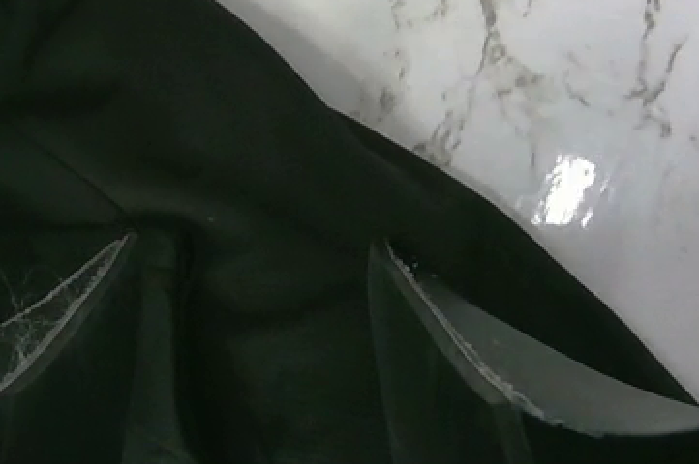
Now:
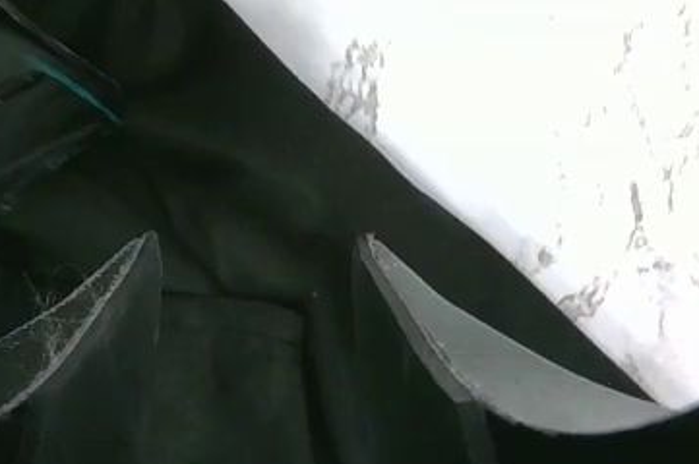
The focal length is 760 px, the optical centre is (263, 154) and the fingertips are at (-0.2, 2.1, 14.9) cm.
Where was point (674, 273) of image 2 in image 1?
[544, 88]
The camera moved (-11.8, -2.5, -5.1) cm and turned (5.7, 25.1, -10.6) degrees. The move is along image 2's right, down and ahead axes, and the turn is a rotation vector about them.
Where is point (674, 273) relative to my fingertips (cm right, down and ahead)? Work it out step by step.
Match in image 1: (544, 88)
Lens distortion: small
Without the rotation = (544, 88) rotated by (-5.7, -25.1, 10.6) degrees = (200, 186)
Shift in x = 200 − 674 = -474 px
Pixels from centre = 200 − 263 = -63 px
Depth = (focal length × move right − pixels from centre × move ahead) / shift = (760 × (-11.8) − (-63) × (-5.1)) / (-474) = (-8968 − 321.3) / (-474) = -9289.3 / (-474) = 19.6 cm
Right of the camera = (x − centre x) × depth / focal length = (674 − 263) × 19.6 / 760 = 10.6 cm
Down from the camera = (y − centre y) × depth / focal length = (273 − 154) × 19.6 / 760 = 3.1 cm
Offset = (right, down, depth) − fingertips = (10.6, 3.1, 19.6) − (-0.2, 2.1, 14.9) = (10.8, 1.0, 4.7) cm
Between the fingers? no
